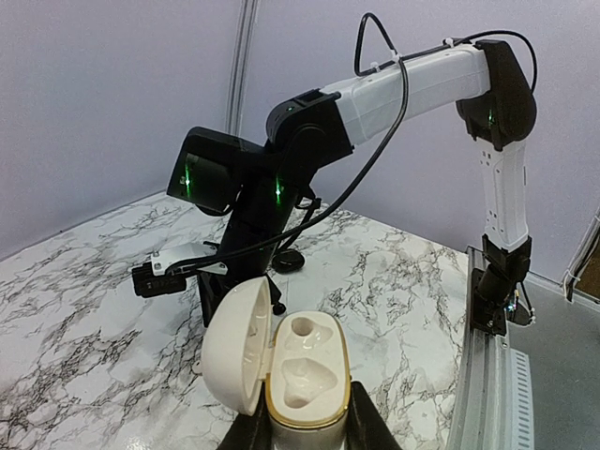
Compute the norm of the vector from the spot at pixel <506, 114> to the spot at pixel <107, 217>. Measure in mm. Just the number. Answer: 698
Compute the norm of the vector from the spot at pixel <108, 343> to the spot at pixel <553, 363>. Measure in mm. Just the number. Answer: 666
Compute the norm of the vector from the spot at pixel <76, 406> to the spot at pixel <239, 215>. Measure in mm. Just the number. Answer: 273
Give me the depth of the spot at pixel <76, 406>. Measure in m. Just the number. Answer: 0.235
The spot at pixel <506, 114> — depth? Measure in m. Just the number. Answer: 0.287
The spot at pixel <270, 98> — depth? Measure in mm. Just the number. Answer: 826
